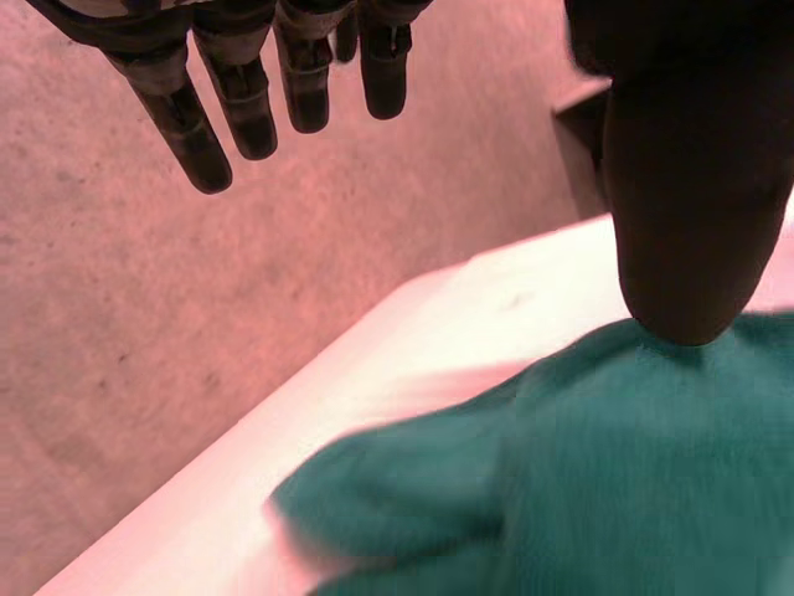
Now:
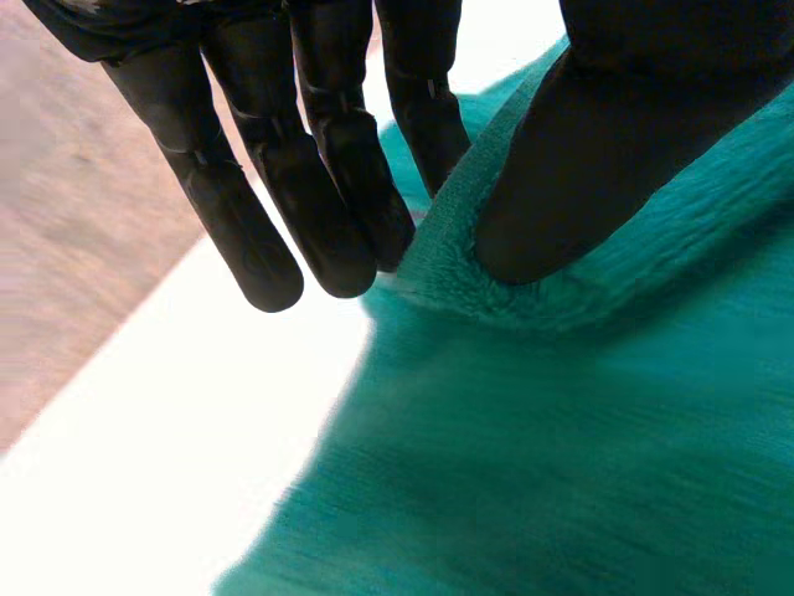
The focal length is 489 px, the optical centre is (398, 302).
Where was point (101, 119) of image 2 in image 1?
[130, 352]
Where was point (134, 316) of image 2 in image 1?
[104, 540]
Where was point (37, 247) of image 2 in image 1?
[37, 465]
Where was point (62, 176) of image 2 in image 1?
[82, 400]
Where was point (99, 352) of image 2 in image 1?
[57, 577]
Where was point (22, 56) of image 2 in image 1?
[84, 303]
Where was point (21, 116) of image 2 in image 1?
[66, 349]
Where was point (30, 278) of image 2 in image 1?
[19, 495]
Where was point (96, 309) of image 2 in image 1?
[69, 529]
